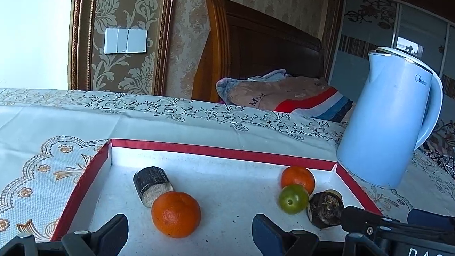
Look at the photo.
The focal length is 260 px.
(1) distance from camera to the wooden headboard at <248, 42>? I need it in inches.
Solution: Looks like 50.4 in.
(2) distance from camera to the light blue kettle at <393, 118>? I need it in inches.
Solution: Looks like 13.1 in.
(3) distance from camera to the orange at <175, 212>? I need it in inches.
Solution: Looks like 8.4 in.
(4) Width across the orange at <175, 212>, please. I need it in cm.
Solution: Just about 4.3 cm.
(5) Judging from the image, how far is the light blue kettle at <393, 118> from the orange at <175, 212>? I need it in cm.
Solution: That's roughly 38.6 cm.
